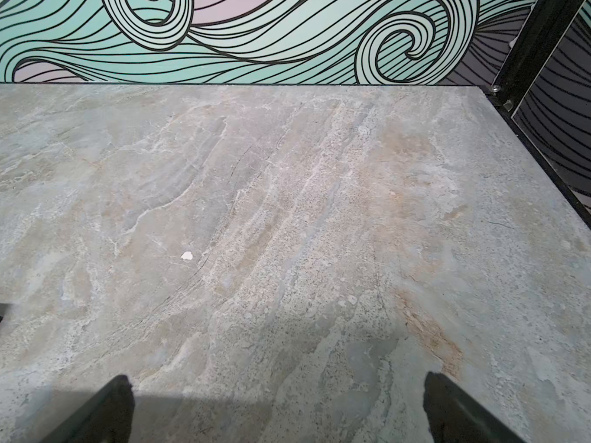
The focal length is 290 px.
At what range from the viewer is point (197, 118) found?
33.0 cm

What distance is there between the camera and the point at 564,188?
28.5cm

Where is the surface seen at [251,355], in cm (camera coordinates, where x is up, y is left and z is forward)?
(-7.5, 2.7, 17.4)

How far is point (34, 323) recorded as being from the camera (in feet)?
0.583

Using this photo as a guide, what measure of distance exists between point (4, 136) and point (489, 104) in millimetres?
549

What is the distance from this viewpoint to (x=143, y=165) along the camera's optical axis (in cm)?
27.7

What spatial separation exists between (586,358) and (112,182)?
36.7 cm

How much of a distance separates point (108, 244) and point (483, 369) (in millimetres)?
265

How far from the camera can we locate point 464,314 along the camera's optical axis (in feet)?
0.649

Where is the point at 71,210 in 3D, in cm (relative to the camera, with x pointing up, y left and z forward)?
(0.9, 19.2, 23.8)

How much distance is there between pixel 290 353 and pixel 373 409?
0.052m

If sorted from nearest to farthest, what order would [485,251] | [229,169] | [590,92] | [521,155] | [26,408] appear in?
[26,408], [485,251], [229,169], [521,155], [590,92]

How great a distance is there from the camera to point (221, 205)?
248 mm

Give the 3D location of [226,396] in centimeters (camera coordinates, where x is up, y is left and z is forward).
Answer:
(-9.1, 3.8, 16.0)

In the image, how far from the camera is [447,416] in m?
0.088

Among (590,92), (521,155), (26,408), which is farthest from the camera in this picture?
(590,92)

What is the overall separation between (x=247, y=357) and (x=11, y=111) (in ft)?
1.315

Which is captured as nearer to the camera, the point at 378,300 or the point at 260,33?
the point at 378,300

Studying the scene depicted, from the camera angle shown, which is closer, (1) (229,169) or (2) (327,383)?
(2) (327,383)

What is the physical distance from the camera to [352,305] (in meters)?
0.197

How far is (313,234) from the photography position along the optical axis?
0.233m

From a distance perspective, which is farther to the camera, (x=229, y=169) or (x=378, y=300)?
(x=229, y=169)

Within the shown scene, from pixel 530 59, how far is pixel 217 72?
0.407 m
